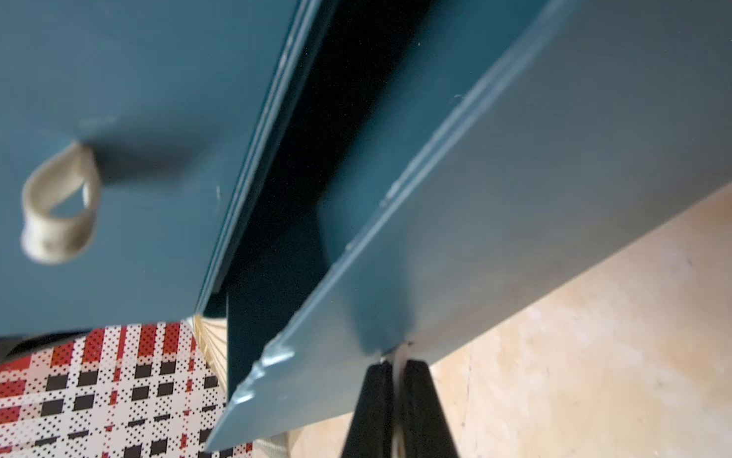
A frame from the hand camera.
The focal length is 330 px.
Say the depth of point (100, 69). Report lengths in inches.
=> Around 2.6 inches.
How far back from the lens is point (299, 61)? Report lengths in inches.
=> Around 2.9 inches.
Which of point (405, 337) or point (661, 327) is the shorter distance from the camera?
=> Point (405, 337).
Estimate the distance between the camera and point (396, 382). Report lengths in inches.
=> Around 3.5 inches.
Point (681, 272) or point (111, 164), farther from camera?
=> Point (681, 272).
How much is the distance from point (681, 272) to point (396, 382)? Report lengths in inches.
=> Around 5.0 inches.
What's the straight distance from point (111, 164) over to point (661, 327)? Report lengths in inches.
=> Around 7.8 inches.
